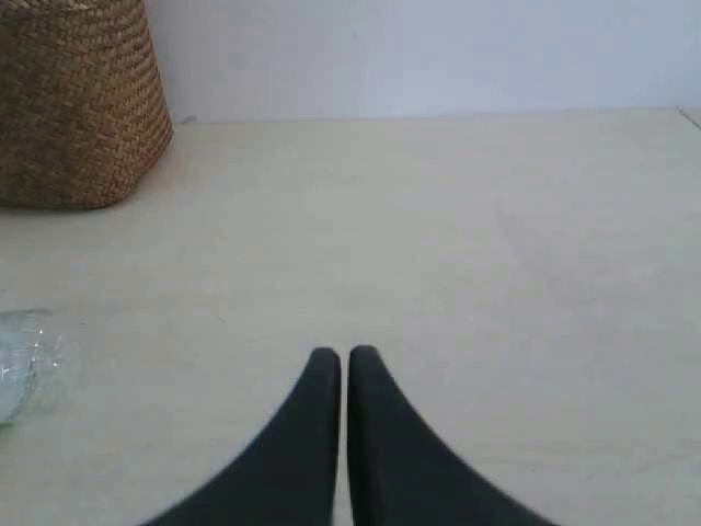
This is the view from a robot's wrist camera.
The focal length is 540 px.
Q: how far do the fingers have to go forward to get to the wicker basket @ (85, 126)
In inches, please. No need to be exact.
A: 15 inches
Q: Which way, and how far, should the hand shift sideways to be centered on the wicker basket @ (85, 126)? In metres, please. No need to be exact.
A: 0.23 metres to the left
